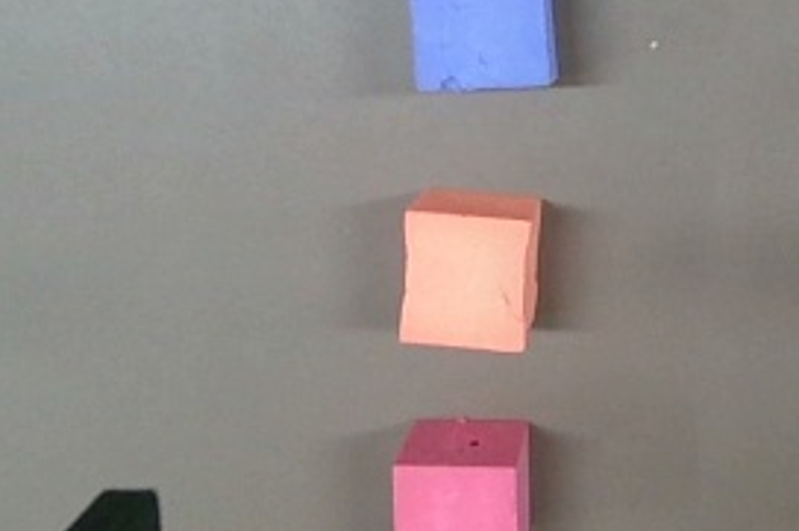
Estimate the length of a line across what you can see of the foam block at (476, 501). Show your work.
True size ≈ 6.3 cm
Opposite edges: (395, 501), (527, 501)
Size in the image = 527 − 395 = 132 px
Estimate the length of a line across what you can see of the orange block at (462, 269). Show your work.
True size ≈ 6.0 cm
Opposite edges: (406, 266), (535, 274)
Size in the image = √((535 − 406)² + (274 − 266)²) = 129 px
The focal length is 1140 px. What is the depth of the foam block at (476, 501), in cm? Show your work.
Distance from the camera = focal length × true size ÷ size in the image = 1140 × 6.3 ÷ 132 = 54.4 cm
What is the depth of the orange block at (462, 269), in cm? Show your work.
Distance from the camera = focal length × true size ÷ size in the image = 1140 × 6.0 ÷ 129 = 53.0 cm
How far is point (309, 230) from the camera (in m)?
0.587
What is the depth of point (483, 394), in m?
0.593
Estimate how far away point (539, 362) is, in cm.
58.9
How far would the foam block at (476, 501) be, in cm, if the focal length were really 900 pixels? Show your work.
Distance from the camera = focal length × true size ÷ size in the image = 900 × 6.3 ÷ 132 = 43.0 cm
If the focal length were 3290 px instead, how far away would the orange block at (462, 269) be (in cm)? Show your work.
Distance from the camera = focal length × true size ÷ size in the image = 3290 × 6.0 ÷ 129 = 153.0 cm
